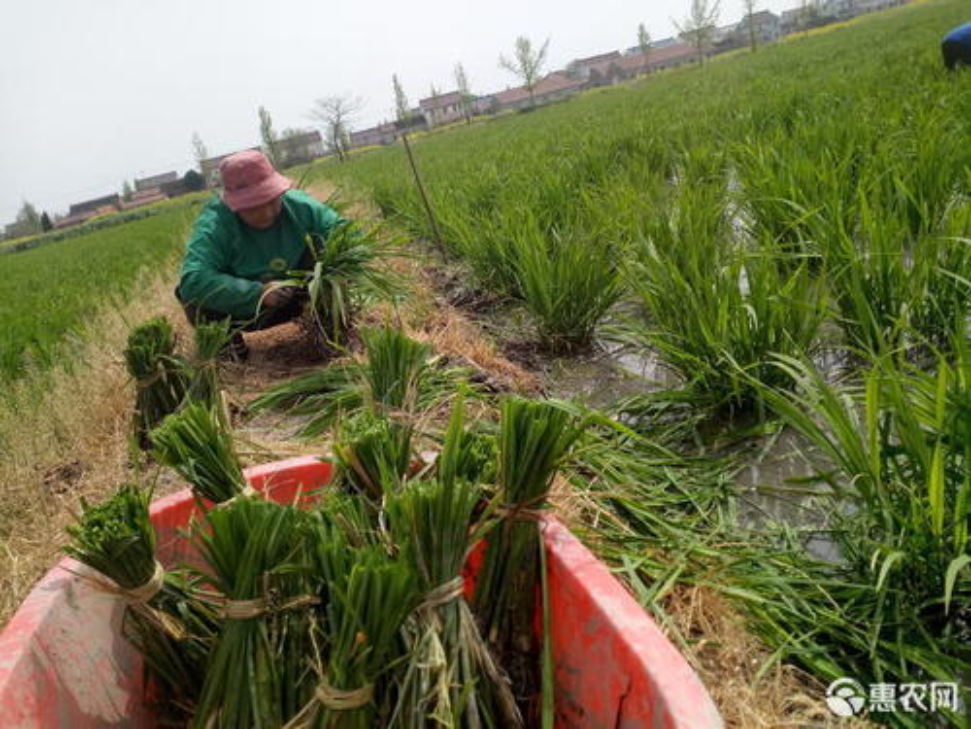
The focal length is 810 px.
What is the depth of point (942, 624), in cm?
171.6
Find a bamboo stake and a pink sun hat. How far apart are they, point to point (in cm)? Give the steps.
Bamboo stake: at (424, 195), depth ≈ 448.9 cm
Pink sun hat: at (251, 179), depth ≈ 339.6 cm
Difference in the image plane ≈ 66.3 cm
Depth difference = 448.9 − 339.6 = 109.3 cm
Straight-line distance = √(difference in the image plane² + depth difference²) = √(66.3² + 109.3²) = 127.8 cm
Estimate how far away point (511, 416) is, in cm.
158.2
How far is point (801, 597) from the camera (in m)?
1.798
